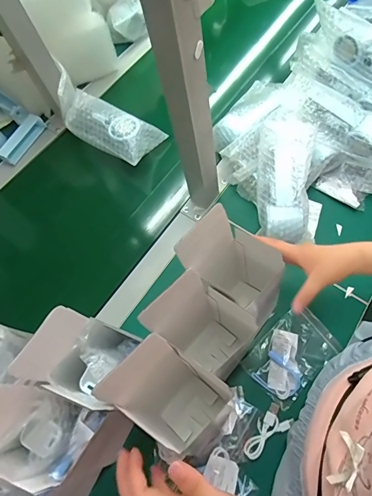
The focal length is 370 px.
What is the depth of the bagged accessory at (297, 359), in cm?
53.1
